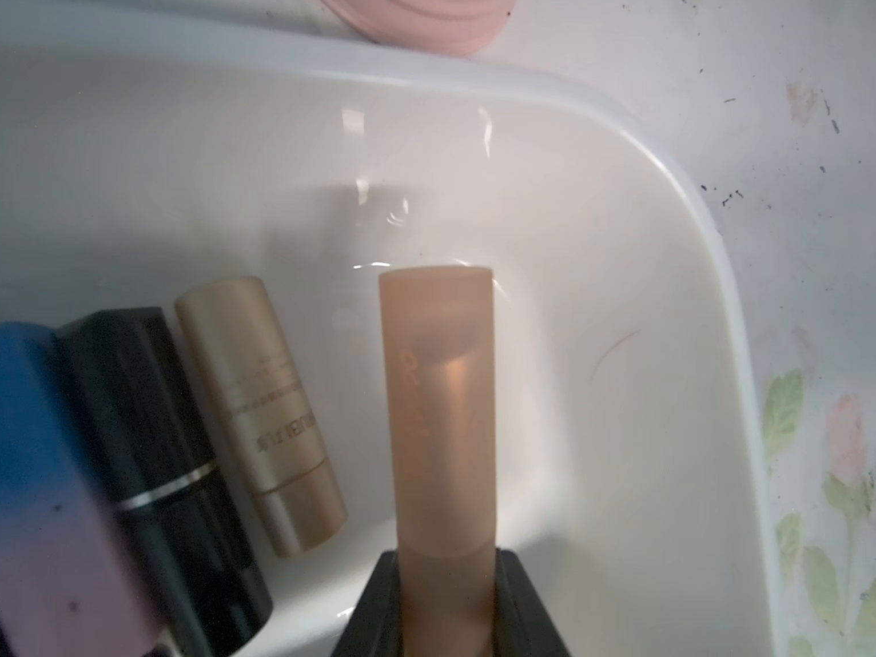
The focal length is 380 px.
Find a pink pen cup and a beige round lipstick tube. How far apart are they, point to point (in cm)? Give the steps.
Pink pen cup: pixel (442, 12), depth ≈ 11.3 cm
Beige round lipstick tube: pixel (225, 312), depth ≈ 9.2 cm
Gap in the image plane ≈ 9.9 cm
Depth gap = 11.3 - 9.2 = 2.1 cm
Total distance = √(gap in the image plane² + depth gap²) = √(9.9² + 2.1²) = 10.1 cm
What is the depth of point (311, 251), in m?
0.112
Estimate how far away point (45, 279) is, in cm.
9.1
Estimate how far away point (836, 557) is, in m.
0.211
